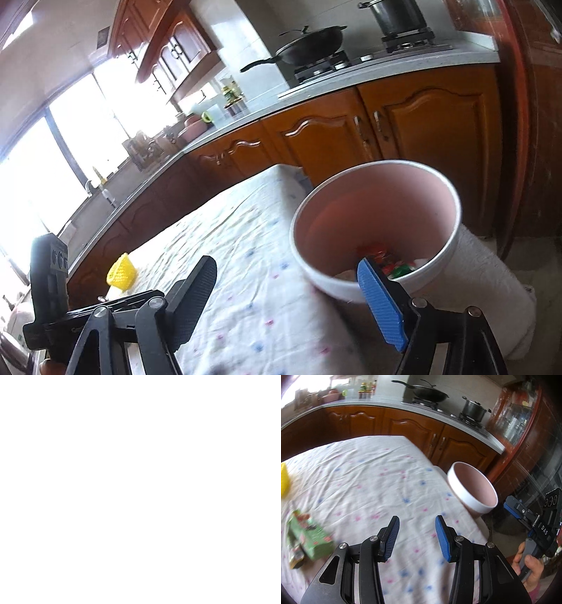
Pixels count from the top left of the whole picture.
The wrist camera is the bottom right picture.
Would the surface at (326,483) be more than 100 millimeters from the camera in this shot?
Yes.

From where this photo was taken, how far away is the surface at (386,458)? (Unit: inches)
Roughly 12.1 inches.

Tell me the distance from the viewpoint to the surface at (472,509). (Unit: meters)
Roughly 0.265 meters.

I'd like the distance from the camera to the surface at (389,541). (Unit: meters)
Roughly 0.079 meters.

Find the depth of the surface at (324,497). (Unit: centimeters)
Roughly 17.7 centimeters.

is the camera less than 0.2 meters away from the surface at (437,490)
No.

